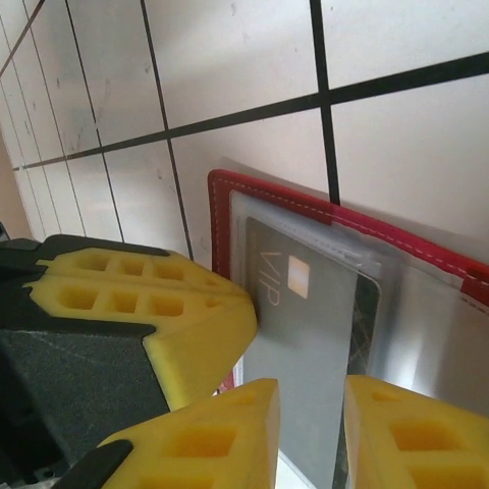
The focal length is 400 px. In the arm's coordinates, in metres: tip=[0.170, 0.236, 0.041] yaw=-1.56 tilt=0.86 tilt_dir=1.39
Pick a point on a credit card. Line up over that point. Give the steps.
Credit card: pixel (303, 315)
Where the gripper would land: (376, 357)
Offset right in the image ≈ -0.029 m
Offset up in the image ≈ 0.002 m
Image right, in the arm's axes = (cos(yaw), sin(yaw)) = (cos(-1.56), sin(-1.56)) = (0.011, -1.000)
Image up, in the arm's axes = (-sin(yaw), cos(yaw)) = (1.000, 0.011)
Move = offset right * image right + offset up * image up = -0.029 * (0.011, -1.000) + 0.002 * (1.000, 0.011) = (0.002, 0.029) m
Goal = tip + move = (0.170, 0.236) + (0.002, 0.029) = (0.172, 0.265) m
Length of the move = sqrt(0.002^2 + 0.029^2) = 0.029 m
Already lined up (within 0.02 m)? 0.029 >= 0.02, so no
